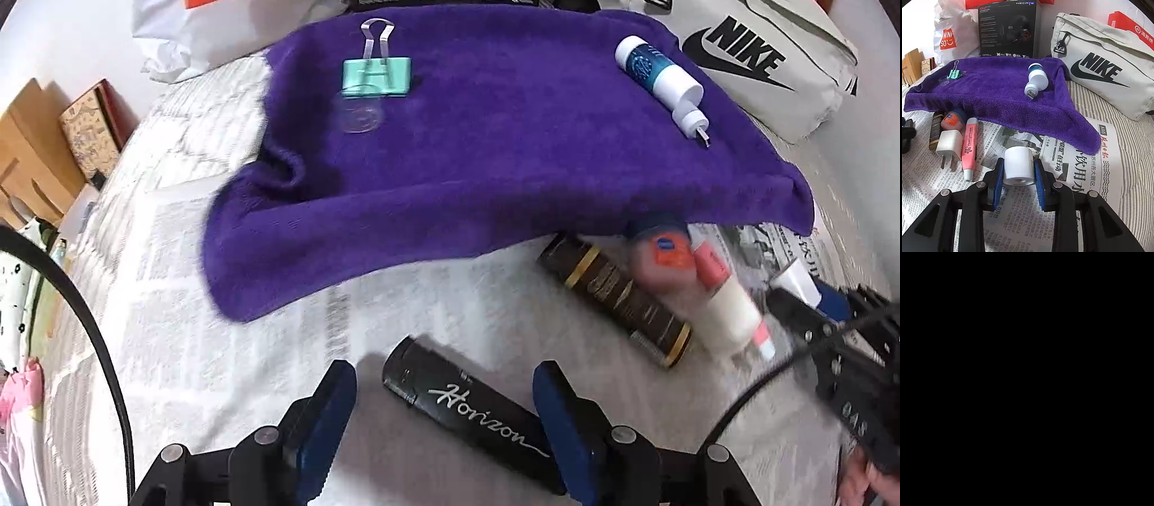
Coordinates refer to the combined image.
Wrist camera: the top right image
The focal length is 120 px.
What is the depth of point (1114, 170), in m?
0.11
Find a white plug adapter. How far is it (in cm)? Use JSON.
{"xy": [950, 145], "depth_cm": 11.2}
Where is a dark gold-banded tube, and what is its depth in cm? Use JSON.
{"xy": [935, 132], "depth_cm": 14.1}
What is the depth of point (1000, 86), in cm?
22.6
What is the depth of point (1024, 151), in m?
0.11
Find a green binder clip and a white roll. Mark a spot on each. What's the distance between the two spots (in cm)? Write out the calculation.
Green binder clip: pixel (954, 73), depth ≈ 26.0 cm
White roll: pixel (1019, 165), depth ≈ 9.9 cm
Difference in the image plane ≈ 25.5 cm
Depth difference = 26.0 - 9.9 = 16.1 cm
Straight-line distance = √(difference in the image plane² + depth difference²) = √(25.5² + 16.1²) = 30.2 cm
